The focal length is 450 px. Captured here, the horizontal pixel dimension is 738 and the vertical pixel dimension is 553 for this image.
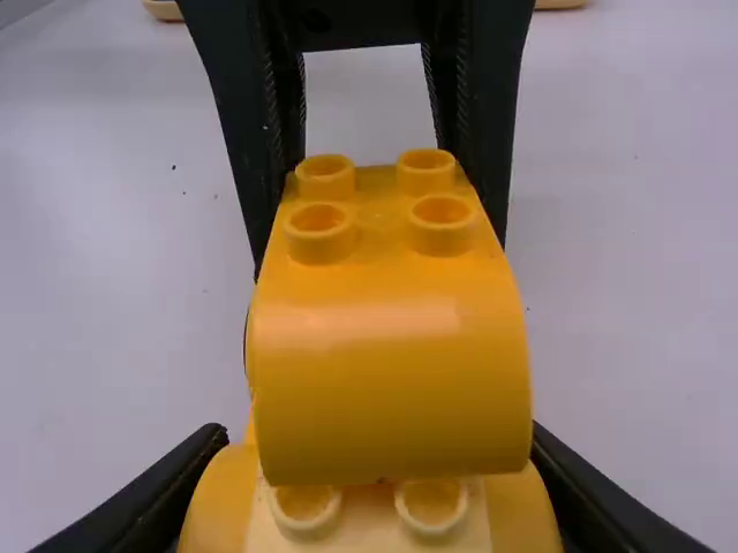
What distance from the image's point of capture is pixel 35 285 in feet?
0.503

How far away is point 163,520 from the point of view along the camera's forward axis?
0.200 ft

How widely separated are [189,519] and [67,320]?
0.353 ft

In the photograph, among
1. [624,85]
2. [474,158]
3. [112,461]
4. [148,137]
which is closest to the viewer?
[474,158]

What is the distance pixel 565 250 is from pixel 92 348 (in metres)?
0.155

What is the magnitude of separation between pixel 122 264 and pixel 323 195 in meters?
0.112

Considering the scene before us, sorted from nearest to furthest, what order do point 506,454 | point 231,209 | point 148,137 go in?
point 506,454, point 231,209, point 148,137

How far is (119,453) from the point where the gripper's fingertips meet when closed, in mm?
64

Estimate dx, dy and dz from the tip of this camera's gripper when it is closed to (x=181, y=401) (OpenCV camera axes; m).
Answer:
(-0.051, -0.003, 0.024)

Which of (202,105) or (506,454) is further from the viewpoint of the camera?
(202,105)

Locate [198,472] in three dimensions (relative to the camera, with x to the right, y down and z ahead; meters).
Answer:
(-0.028, 0.031, 0.074)

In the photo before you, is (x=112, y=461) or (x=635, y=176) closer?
(x=112, y=461)

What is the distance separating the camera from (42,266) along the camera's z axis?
160 millimetres

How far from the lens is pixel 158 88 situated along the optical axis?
277 millimetres

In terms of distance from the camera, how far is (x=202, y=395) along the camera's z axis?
12.0cm

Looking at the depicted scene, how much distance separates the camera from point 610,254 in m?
0.155

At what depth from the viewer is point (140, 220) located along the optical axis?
0.178 metres

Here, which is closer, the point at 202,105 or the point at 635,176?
the point at 635,176

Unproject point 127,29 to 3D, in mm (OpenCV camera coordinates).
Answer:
(-202, -210, 373)

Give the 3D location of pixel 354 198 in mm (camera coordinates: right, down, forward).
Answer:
(-3, -15, 82)

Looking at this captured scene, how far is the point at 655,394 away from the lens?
115mm

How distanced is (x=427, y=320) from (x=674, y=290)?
12.2 centimetres

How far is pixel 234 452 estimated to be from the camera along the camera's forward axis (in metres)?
0.076

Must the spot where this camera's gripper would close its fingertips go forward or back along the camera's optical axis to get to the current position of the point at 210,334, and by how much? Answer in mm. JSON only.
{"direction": "forward", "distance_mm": 40}

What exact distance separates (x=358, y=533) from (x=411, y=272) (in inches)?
1.39

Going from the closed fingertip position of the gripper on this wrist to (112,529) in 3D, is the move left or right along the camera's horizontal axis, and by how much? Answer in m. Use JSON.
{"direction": "left", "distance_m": 0.033}

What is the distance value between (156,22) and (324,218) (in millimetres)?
414
